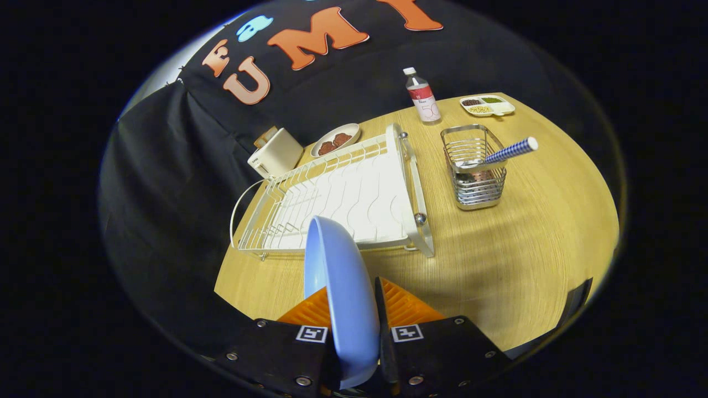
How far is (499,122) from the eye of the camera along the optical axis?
0.958 feet

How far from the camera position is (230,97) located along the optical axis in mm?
576

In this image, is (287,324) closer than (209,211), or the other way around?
(287,324)

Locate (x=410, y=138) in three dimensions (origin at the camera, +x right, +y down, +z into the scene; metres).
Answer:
(0.130, -0.198, 0.421)

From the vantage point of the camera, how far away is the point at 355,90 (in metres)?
0.577

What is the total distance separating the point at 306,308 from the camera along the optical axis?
0.090 meters

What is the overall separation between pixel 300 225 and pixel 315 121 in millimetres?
600

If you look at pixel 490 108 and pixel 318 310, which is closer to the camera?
pixel 318 310

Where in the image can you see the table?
(525, 249)

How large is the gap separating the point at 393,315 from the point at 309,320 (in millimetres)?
47

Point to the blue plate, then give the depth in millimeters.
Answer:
[337,287], 87 millimeters

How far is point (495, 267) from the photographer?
0.162 meters

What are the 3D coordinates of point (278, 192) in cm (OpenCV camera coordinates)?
(-26.0, -5.2, 54.4)

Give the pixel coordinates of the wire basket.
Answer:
(475, 166)

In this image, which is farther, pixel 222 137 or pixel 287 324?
pixel 222 137

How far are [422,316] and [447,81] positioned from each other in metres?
0.768

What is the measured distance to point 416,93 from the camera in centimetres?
33.0

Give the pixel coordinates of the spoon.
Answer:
(498, 155)

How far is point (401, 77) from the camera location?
19.24 inches

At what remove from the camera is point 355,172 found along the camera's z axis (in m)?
0.423

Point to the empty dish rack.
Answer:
[343,193]

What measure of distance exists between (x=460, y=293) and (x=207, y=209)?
3.500 feet
